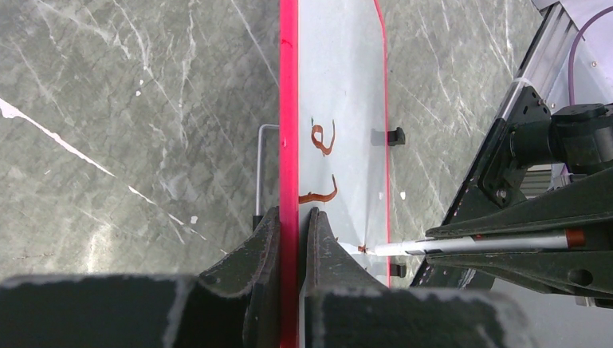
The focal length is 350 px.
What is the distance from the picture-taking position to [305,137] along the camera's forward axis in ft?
0.454

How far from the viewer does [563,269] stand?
16.3cm

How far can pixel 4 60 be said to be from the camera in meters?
0.266

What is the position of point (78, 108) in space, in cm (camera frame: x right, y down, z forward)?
(-18.7, -5.4, 28.4)

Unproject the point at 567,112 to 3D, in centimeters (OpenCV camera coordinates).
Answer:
(32.5, -7.7, 41.8)

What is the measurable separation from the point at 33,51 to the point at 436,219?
1.463 ft

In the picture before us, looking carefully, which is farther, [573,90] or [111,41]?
[573,90]

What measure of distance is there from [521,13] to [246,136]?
1.667 ft

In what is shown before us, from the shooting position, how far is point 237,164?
1.103 ft

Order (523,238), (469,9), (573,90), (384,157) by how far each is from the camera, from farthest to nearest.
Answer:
1. (573,90)
2. (469,9)
3. (384,157)
4. (523,238)

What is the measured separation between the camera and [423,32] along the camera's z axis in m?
0.452

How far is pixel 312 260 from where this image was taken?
0.089 m

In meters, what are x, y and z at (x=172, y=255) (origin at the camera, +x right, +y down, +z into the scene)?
(-0.119, 0.073, 0.307)

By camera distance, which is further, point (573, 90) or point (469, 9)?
point (573, 90)

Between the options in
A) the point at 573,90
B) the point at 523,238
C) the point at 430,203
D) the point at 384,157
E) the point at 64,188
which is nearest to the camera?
the point at 523,238

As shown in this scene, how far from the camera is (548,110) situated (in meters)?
0.543

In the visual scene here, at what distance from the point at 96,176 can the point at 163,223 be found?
66 millimetres

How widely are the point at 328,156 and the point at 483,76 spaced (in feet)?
1.418

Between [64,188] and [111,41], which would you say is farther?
[111,41]

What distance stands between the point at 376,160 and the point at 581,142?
0.886 feet

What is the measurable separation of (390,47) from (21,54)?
1.208ft

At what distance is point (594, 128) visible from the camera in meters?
0.378

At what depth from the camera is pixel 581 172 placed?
15.80 inches
